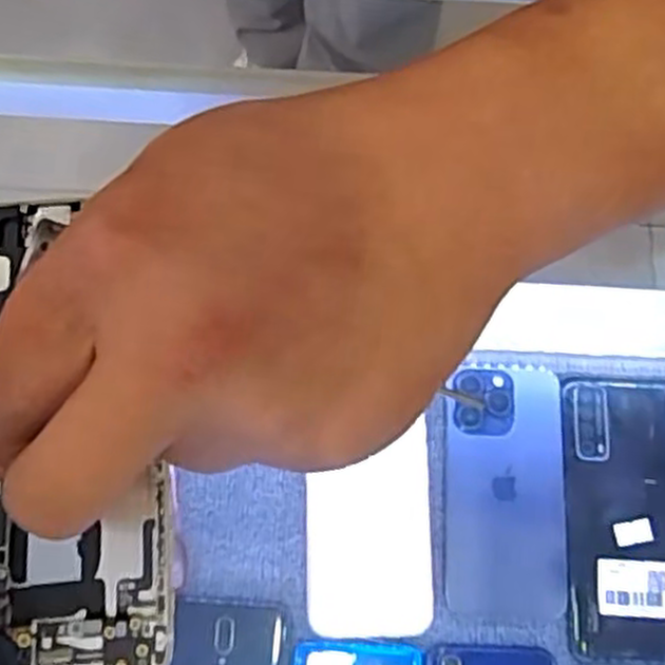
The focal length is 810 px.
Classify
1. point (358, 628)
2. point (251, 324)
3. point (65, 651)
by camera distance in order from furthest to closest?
point (358, 628) > point (65, 651) > point (251, 324)

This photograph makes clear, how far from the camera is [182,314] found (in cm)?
16.2

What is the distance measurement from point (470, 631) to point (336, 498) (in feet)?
0.354

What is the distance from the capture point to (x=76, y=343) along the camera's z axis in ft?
0.569

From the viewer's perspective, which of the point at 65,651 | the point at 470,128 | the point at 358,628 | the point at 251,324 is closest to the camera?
the point at 251,324

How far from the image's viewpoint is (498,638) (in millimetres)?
486

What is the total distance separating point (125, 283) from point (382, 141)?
67 millimetres

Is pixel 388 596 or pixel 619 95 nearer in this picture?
pixel 619 95

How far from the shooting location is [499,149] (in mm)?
186

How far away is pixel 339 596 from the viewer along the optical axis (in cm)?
48.5

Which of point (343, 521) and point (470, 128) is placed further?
point (343, 521)

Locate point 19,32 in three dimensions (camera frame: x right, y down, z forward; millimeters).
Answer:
(-516, -498, 1286)

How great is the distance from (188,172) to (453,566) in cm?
37.5

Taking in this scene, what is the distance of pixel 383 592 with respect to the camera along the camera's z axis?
486 millimetres

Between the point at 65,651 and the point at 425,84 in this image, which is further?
the point at 65,651

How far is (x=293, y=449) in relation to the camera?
7.17 inches

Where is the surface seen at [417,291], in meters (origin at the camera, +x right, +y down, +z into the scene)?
(0.019, -0.010, 0.183)

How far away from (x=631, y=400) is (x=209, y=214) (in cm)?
41.2

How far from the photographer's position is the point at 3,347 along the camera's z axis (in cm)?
18.3

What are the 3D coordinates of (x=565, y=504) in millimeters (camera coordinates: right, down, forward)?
(141, 101, 498)

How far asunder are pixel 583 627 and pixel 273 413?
0.382 m

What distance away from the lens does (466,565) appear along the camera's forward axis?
1.613ft

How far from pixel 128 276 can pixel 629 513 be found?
0.419 metres
